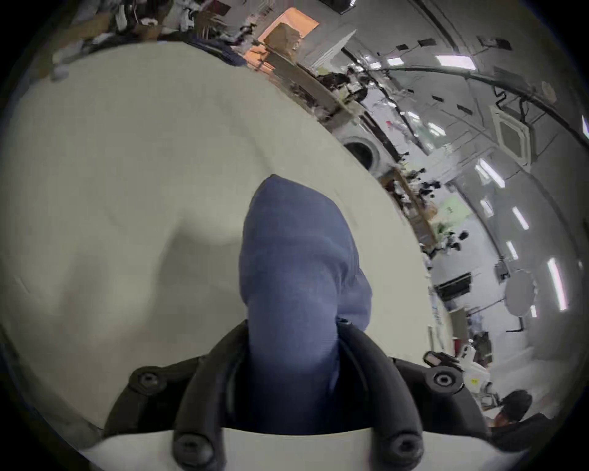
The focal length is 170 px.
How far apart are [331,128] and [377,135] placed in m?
0.40

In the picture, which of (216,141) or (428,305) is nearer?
(216,141)

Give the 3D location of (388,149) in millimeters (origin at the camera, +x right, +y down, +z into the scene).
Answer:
(803, -741, 1237)

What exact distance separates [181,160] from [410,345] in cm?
62.6

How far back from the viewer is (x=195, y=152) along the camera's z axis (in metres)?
0.17

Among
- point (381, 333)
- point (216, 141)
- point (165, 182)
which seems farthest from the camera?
point (381, 333)

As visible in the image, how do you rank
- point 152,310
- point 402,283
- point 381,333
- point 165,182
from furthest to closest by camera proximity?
point 402,283
point 381,333
point 165,182
point 152,310

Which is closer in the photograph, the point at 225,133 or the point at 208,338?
the point at 208,338

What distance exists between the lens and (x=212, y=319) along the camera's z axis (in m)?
0.12

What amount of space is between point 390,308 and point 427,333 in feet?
1.46

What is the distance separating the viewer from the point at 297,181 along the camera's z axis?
303 millimetres

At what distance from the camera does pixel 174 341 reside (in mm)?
91

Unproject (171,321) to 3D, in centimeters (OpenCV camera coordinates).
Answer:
(-8.9, 6.2, 9.7)

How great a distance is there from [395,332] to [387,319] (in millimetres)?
57

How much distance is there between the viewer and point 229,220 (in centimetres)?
17.3

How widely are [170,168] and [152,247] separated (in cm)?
9.0

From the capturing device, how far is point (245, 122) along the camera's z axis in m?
0.28

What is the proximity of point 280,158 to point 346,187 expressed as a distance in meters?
0.26

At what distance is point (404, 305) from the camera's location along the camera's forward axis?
42.2cm

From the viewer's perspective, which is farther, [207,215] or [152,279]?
[207,215]

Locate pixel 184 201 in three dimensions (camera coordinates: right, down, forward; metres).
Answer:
(-0.106, -0.033, 0.144)

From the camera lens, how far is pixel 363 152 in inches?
52.76

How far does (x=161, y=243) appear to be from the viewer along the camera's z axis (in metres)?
0.12
